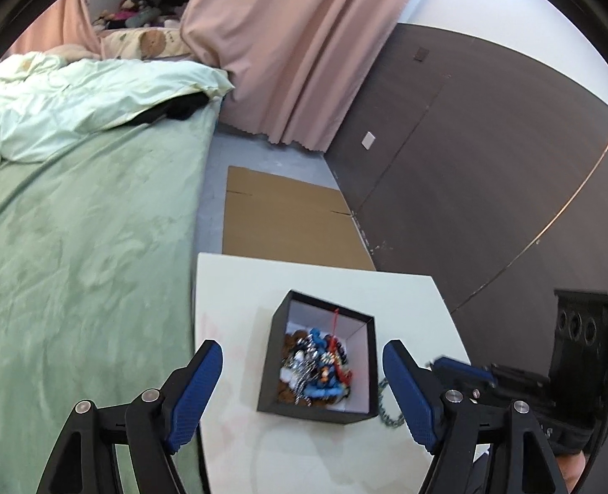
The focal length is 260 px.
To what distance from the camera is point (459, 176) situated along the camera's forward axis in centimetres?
78.3

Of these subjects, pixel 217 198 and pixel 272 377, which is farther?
pixel 217 198

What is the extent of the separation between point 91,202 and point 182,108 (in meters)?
0.38

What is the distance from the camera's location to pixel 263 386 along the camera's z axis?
0.21 metres

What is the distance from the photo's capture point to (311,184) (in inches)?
57.31

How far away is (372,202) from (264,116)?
857mm

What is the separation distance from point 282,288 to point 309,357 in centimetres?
10.9

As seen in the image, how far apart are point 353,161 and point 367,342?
1.35 metres

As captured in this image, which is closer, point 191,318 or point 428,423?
point 428,423

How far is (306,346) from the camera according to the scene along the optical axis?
0.803ft

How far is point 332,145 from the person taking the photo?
1.70 m

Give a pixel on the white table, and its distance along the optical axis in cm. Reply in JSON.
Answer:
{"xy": [236, 301], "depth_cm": 28.1}

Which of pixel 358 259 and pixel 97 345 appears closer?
pixel 97 345

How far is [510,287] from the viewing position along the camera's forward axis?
56.2 centimetres

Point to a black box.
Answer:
[271, 360]

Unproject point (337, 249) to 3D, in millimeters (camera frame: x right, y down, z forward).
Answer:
(150, 12, 1135)

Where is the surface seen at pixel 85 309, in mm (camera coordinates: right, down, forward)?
(-229, 57, 191)

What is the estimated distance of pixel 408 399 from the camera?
0.251 ft

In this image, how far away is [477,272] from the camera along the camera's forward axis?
68.1 centimetres

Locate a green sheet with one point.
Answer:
(68, 255)
